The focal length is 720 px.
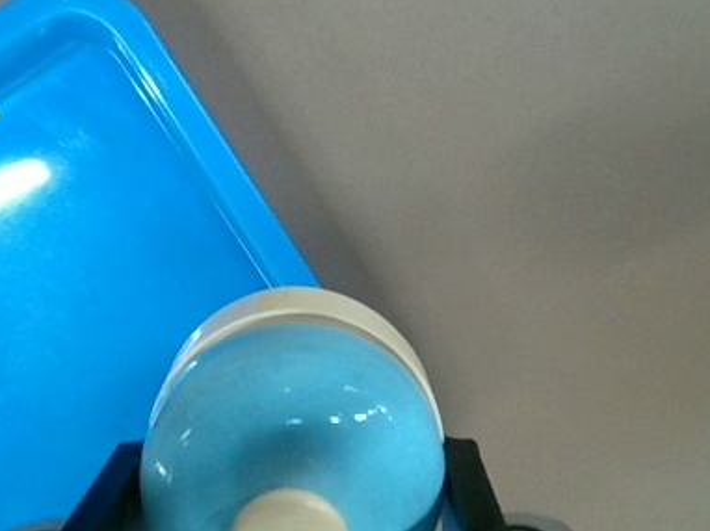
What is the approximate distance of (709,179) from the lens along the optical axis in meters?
0.312

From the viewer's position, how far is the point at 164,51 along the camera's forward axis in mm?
269

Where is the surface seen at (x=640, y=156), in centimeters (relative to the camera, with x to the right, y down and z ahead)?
(12.3, -4.7, 31.0)

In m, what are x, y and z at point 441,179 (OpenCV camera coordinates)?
(0.037, -0.038, 0.312)

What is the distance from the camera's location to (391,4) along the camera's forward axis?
293 mm

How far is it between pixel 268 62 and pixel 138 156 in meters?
0.070

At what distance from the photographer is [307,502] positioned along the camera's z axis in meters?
0.122

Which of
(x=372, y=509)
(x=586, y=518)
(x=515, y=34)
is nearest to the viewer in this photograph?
(x=372, y=509)

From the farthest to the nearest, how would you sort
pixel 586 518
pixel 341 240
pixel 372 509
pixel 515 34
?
1. pixel 586 518
2. pixel 341 240
3. pixel 515 34
4. pixel 372 509

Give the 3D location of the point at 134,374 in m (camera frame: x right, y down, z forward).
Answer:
(-0.101, 0.050, 0.334)

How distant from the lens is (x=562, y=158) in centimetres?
31.0

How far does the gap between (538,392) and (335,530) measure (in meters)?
0.233

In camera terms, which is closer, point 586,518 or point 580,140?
point 580,140

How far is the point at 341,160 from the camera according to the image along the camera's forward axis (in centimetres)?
31.0

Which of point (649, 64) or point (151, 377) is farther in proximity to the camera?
point (151, 377)

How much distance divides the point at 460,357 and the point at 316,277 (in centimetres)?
7.5

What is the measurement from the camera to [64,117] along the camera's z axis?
11.92 inches

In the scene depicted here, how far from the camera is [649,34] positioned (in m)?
0.296

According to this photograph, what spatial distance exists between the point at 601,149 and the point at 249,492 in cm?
24.0

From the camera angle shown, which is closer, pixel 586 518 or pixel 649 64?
pixel 649 64

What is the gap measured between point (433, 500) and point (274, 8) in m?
0.223

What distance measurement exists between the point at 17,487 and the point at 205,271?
143 millimetres

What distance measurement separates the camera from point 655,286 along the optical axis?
1.065 feet
